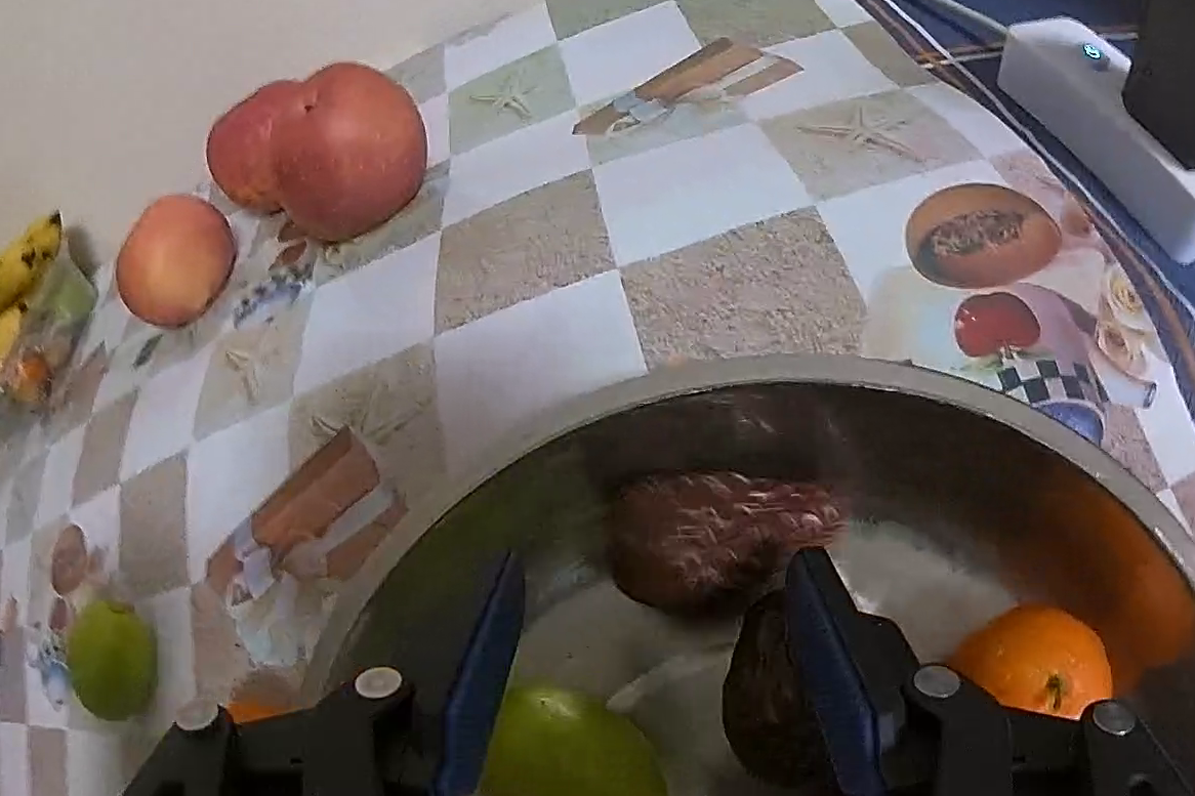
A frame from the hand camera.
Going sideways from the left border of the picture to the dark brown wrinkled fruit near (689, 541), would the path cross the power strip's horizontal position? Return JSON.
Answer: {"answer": "no"}
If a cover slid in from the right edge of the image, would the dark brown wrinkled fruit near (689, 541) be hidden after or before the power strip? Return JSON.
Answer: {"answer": "after"}
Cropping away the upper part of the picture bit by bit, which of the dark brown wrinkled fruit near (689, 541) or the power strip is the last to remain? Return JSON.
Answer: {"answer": "the dark brown wrinkled fruit"}
